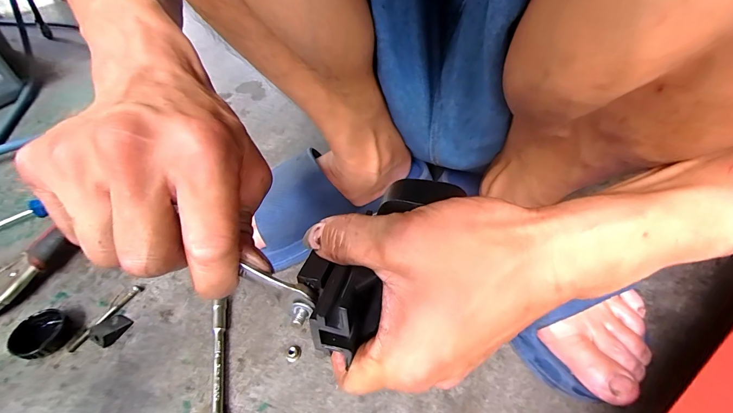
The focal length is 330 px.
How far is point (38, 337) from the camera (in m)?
0.318
